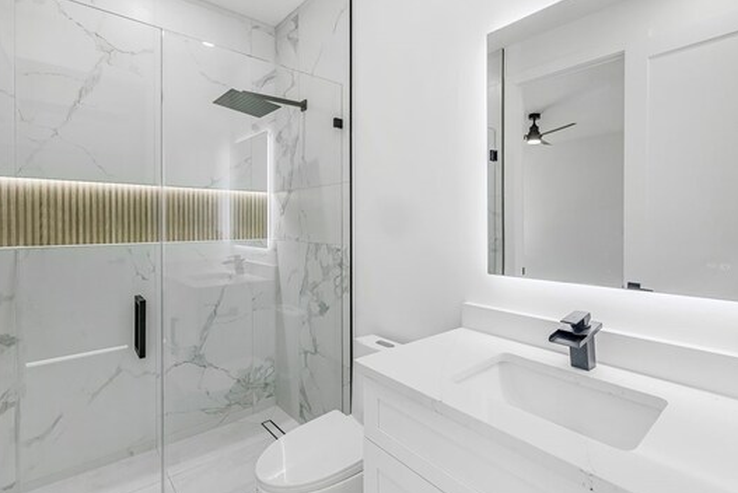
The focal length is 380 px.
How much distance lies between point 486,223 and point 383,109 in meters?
0.79

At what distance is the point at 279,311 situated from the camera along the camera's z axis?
218 cm

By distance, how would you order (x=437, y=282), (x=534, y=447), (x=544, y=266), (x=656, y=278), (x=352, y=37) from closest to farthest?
1. (x=534, y=447)
2. (x=656, y=278)
3. (x=544, y=266)
4. (x=437, y=282)
5. (x=352, y=37)

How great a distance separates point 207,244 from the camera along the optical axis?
6.15 feet

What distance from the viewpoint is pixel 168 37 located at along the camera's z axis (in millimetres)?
1766

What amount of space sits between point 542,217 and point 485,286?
316mm

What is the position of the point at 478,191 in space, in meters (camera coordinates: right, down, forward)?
(0.41, -0.21, 1.38)

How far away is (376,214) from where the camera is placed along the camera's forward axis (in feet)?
6.10

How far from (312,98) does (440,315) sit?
140cm

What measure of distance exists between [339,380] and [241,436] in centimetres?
57

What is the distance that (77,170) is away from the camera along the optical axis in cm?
168

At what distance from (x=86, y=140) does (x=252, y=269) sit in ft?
3.02

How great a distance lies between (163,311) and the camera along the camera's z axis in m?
1.85

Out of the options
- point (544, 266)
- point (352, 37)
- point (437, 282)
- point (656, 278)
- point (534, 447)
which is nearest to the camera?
point (534, 447)

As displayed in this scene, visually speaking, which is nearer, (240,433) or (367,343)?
(367,343)

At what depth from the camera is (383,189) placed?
1801 millimetres

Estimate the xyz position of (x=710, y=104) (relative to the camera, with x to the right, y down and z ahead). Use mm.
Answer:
(836, -348, 866)

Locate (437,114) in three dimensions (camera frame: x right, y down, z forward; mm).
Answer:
(284, -542, 1502)

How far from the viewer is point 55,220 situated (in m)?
1.67

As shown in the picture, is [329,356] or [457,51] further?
[329,356]

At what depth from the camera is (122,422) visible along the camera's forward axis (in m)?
1.91

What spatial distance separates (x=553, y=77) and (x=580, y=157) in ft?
0.95

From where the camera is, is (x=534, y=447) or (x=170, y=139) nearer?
(x=534, y=447)
